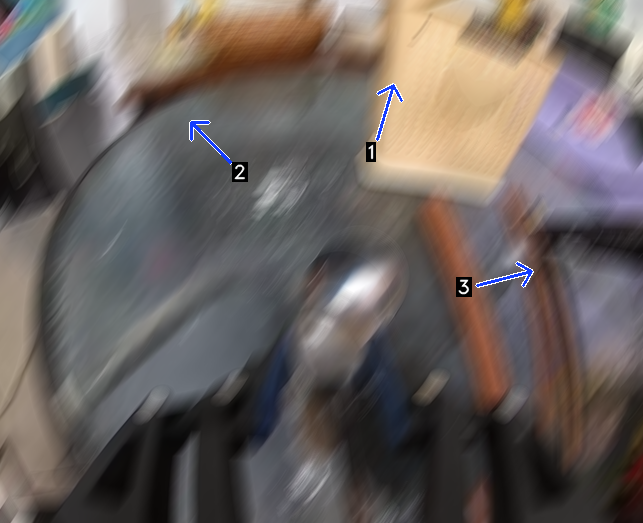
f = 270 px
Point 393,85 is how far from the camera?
6 inches
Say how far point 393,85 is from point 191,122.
11 inches
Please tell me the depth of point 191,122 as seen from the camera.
12 inches
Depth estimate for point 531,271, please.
6 inches
